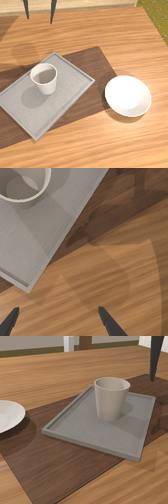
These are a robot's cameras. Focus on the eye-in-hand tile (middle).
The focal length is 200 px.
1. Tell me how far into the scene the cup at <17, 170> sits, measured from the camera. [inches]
I'd estimate 11.4 inches.
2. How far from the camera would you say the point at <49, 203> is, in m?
The camera is 0.319 meters from the point at <49, 203>.
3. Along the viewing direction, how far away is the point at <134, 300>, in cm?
Looks like 35.6 centimeters.
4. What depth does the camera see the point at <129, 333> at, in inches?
The depth is 13.8 inches.
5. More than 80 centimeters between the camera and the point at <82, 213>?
No.
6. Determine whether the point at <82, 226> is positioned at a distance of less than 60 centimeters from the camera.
Yes.
